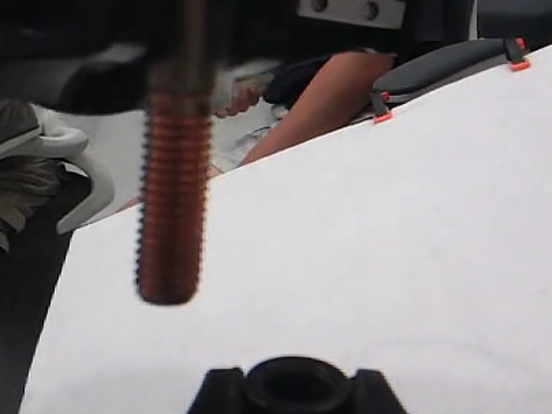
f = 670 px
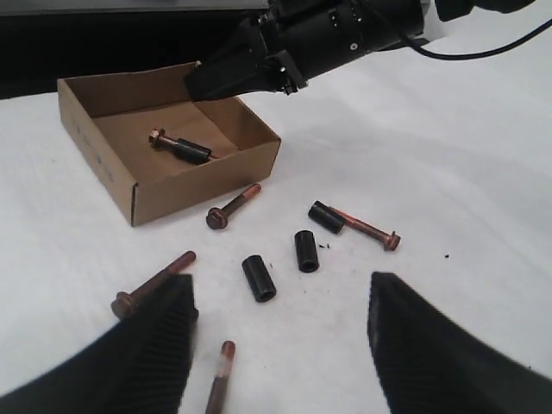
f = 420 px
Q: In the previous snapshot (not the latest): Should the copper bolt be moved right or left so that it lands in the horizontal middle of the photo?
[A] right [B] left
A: [A] right
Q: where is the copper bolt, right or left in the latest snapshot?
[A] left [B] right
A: [A] left
